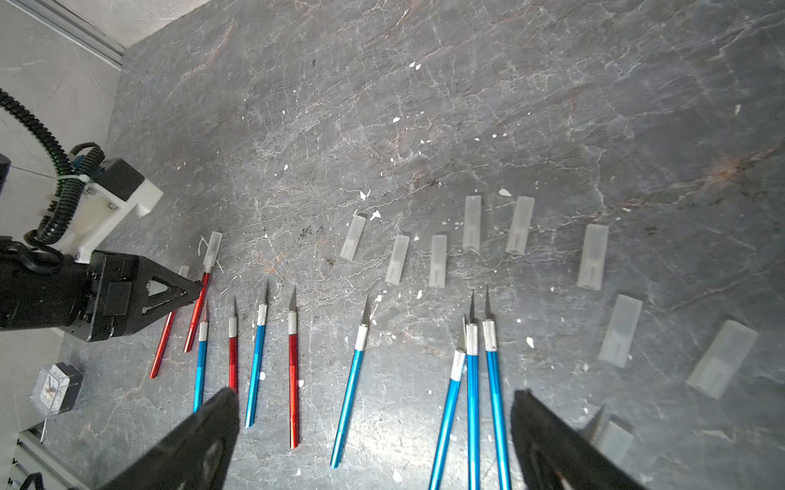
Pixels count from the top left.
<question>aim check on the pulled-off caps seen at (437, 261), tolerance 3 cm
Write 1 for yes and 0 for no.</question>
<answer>0</answer>
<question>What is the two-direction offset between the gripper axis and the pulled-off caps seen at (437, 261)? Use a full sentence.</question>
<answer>To center the pulled-off caps seen at (437, 261) on the tool axis, the gripper moves 4.7 cm right and 2.3 cm down.</answer>
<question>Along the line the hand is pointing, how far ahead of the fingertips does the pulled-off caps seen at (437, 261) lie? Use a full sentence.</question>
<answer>Measured along the approach axis, the fingertips are short of the pulled-off caps seen at (437, 261) by 13.3 cm.</answer>
